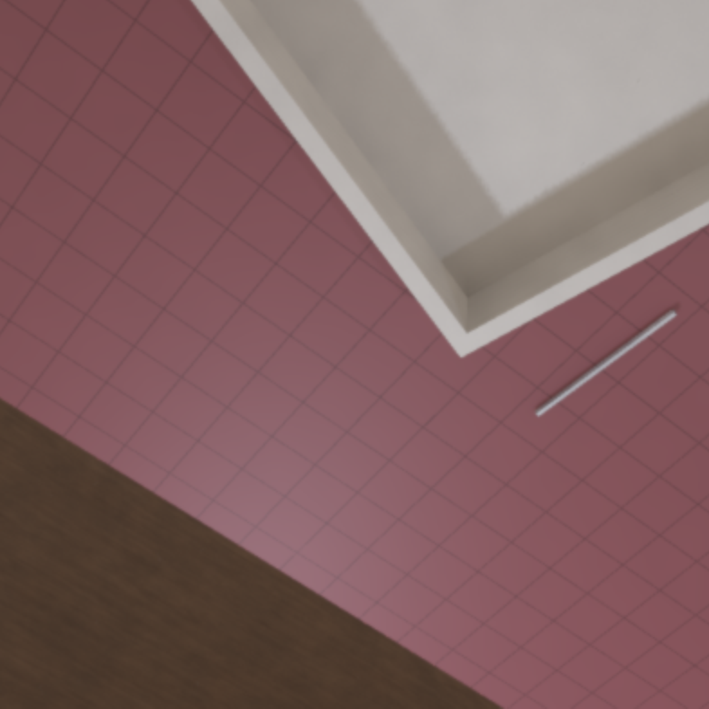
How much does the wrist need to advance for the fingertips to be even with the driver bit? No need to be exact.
27 centimeters
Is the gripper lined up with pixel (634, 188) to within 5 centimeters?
no
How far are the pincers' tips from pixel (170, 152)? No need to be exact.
30 centimeters
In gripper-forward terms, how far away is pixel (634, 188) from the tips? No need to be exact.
27 centimeters
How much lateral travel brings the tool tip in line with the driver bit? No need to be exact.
right by 8 centimeters
